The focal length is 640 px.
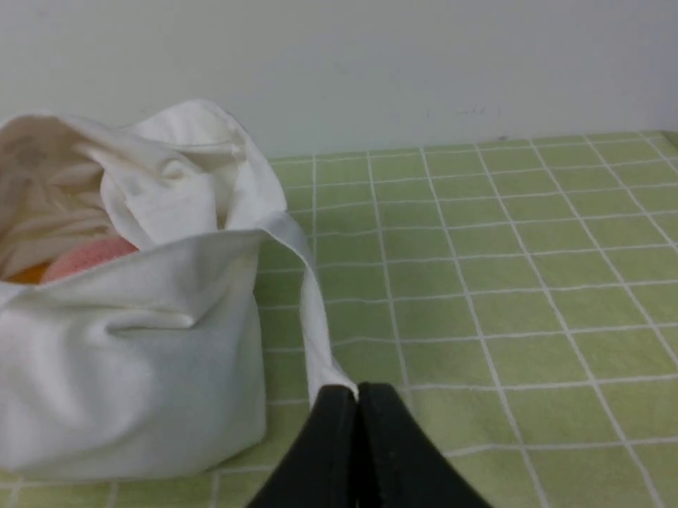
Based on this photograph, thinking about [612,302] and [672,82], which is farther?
[672,82]

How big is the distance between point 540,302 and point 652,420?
0.09 metres

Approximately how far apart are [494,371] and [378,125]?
261 millimetres

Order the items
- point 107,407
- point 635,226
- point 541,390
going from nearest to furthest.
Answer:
1. point 107,407
2. point 541,390
3. point 635,226

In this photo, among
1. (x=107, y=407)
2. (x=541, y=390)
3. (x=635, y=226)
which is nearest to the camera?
(x=107, y=407)

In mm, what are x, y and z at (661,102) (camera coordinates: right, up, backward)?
(264, 124, -535)

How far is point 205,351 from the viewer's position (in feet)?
0.83

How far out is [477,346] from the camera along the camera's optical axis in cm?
33.9

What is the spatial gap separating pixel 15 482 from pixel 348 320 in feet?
0.59

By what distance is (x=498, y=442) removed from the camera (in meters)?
0.29

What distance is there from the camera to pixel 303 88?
0.50 meters

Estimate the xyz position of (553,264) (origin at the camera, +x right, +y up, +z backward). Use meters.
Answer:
(0.132, -0.006, -0.400)

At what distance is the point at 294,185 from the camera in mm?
483

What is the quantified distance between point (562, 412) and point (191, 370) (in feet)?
0.57

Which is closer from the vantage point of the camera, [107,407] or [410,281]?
[107,407]

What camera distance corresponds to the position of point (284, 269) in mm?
402

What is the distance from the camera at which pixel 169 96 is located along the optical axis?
520 millimetres

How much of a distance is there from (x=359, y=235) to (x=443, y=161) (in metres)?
0.12

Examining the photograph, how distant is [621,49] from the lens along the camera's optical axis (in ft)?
1.65

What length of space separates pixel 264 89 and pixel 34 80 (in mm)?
193

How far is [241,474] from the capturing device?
27.9 centimetres

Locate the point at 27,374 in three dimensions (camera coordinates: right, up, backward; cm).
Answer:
(-10.7, -4.1, -21.7)
